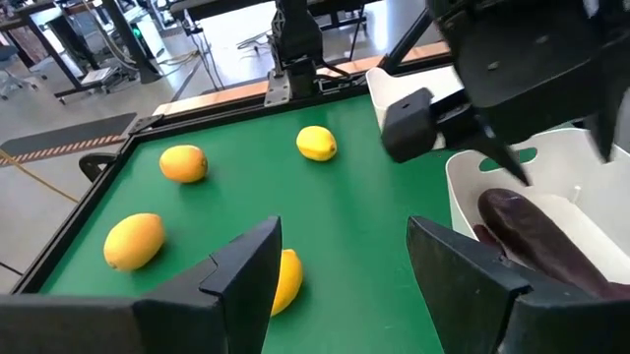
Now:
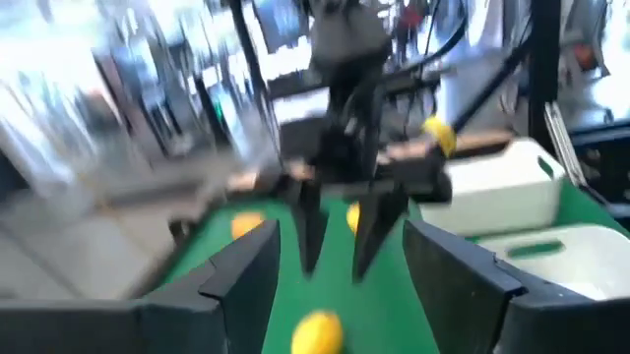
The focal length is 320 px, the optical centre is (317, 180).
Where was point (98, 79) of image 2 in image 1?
out of view
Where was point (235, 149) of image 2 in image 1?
[162, 77]
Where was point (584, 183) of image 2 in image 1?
hidden
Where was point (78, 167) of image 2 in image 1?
out of view
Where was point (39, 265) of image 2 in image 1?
out of view
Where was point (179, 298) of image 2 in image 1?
on the gripper
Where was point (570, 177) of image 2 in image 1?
hidden
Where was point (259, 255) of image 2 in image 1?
on the gripper
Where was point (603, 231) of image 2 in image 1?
[580, 132]
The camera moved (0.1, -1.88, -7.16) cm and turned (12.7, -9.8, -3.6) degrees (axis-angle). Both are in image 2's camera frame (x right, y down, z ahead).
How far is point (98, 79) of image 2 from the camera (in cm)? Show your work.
Match in image 1: out of view, so can't triangulate
Depth ≈ 382.4 cm
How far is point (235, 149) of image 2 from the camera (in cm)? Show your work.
Match in image 1: (162, 77)
Lens distortion: small
Corrected for the turn = (162, 77) rotated by (-12.7, 9.8, 3.6) degrees = (234, 148)
Disparity in x = 234 − 235 = -1 px, too small to triangulate
Depth ≈ 393.1 cm
